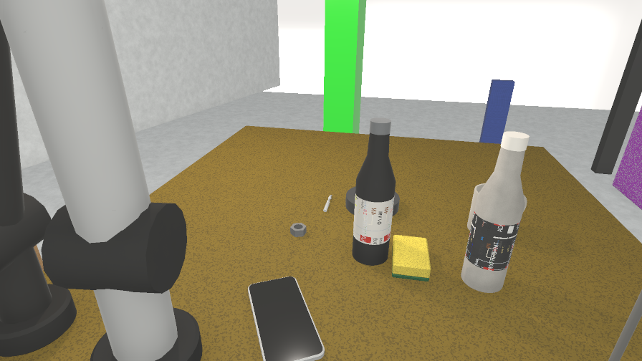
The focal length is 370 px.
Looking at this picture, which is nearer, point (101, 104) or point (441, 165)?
point (101, 104)

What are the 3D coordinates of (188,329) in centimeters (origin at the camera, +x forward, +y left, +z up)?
(42.9, 15.3, -17.3)

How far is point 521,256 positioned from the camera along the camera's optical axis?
625 millimetres

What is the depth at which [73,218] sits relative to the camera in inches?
12.35

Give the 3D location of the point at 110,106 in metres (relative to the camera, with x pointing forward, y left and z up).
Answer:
(0.285, 0.162, 0.057)

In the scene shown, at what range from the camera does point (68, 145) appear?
279 mm

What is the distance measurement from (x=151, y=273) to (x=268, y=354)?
0.182m

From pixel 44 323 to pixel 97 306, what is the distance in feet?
0.240

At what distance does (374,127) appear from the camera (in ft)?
1.709

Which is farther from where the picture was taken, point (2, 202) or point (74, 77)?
point (2, 202)

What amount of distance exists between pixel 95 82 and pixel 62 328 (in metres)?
0.352

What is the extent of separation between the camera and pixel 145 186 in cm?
34.3

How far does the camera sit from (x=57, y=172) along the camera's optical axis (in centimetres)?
29.4

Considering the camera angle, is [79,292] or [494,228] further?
[79,292]

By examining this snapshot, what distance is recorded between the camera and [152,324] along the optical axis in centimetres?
37.4

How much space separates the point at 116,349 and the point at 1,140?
0.768 ft

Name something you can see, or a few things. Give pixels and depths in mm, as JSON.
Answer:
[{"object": "nut", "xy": [298, 230], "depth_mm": 665}, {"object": "bottle", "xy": [496, 218], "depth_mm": 494}, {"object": "phone", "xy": [284, 321], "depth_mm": 476}, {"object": "sponge", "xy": [410, 258], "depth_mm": 575}]

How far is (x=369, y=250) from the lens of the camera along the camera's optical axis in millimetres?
586
